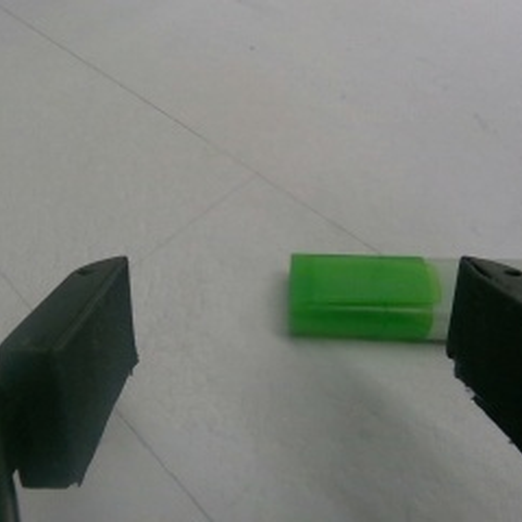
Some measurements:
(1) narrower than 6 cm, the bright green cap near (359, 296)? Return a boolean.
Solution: True
